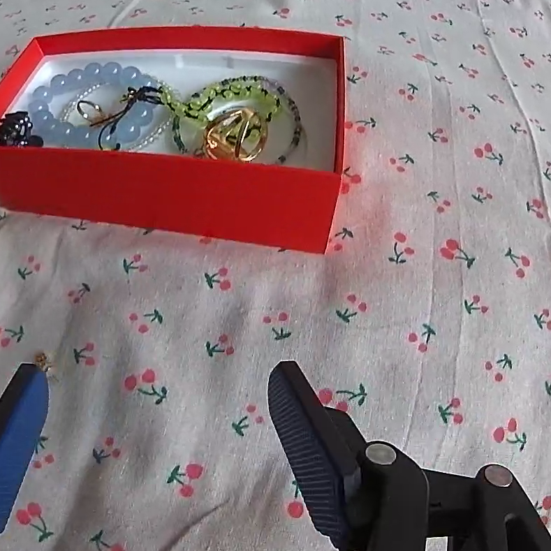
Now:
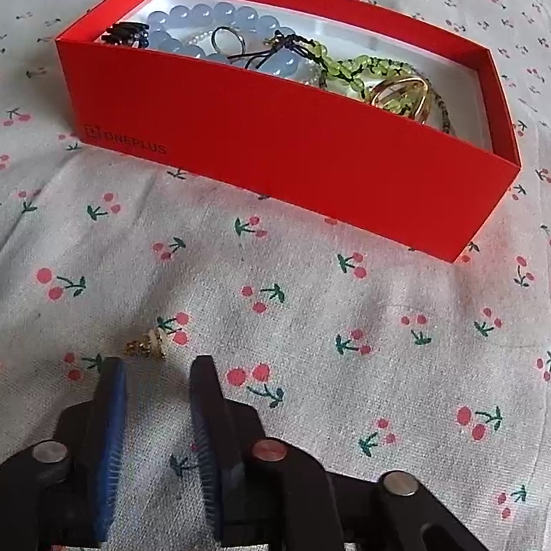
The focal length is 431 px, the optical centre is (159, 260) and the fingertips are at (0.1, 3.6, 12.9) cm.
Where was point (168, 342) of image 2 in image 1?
[81, 365]
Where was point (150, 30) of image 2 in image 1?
[31, 113]
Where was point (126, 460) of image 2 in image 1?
[63, 455]
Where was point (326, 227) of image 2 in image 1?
[199, 248]
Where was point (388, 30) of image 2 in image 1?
[244, 45]
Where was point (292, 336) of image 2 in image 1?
[171, 347]
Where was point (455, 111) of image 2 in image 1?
[310, 111]
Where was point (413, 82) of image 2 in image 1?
[247, 110]
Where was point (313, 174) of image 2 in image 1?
[175, 211]
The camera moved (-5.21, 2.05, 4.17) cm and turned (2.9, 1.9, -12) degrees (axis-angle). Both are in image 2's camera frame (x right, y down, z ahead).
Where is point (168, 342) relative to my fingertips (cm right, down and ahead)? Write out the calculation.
Match in image 1: (81, 365)
Lens distortion: small
Corrected for the turn = (81, 365) rotated by (-2.9, -1.9, 12) degrees = (42, 369)
Parallax in x = 42 - 168 = -126 px
Pixels from centre = 42 - 159 = -117 px
Depth = (focal length × move right - pixels from centre × move ahead) / parallax = (431 × (-5.21) - (-117) × 4.17) / (-126) = (-2245.51 - (-487.89)) / (-126) = -1757.62 / (-126) = 13.9 cm
Right of the camera = (x - centre x) × depth / focal length = (168 - 159) × 13.9 / 431 = 0.3 cm
Down from the camera = (y - centre y) × depth / focal length = (342 - 260) × 13.9 / 431 = 2.6 cm
Offset = (right, down, depth) - fingertips = (0.3, 2.6, 13.9) - (0.1, 3.6, 12.9) = (0.2, -1.0, 1.0) cm
Is that point where the fingertips would close? maybe
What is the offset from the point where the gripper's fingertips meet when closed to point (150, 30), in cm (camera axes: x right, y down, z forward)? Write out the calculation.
Match in image 1: (31, 113)
Lens distortion: too large to triangulate
Estimated depth ≈ 17.3 cm
Right of the camera ≈ -0.4 cm
Down from the camera ≈ -10.3 cm
Offset = (right, down, depth) - fingertips = (-0.4, -10.3, 17.3) - (0.1, 3.6, 12.9) = (-0.5, -13.9, 4.4) cm
Is that point where the fingertips would close? no
